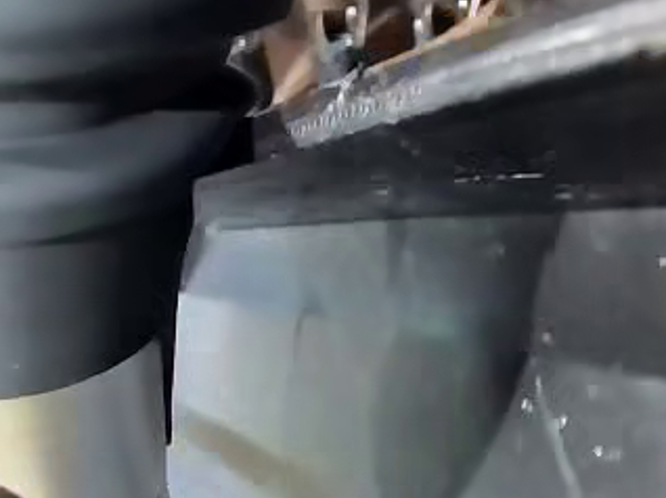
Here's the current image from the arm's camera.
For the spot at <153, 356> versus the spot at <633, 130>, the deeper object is the spot at <153, 356>.
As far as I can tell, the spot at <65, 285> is 7.1 centimeters from the camera.
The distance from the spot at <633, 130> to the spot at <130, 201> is 5.0 centimeters.
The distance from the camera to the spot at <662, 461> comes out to 8.1 centimeters.
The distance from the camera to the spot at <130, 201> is 6.8 centimeters.
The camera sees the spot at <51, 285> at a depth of 7.0 centimeters.
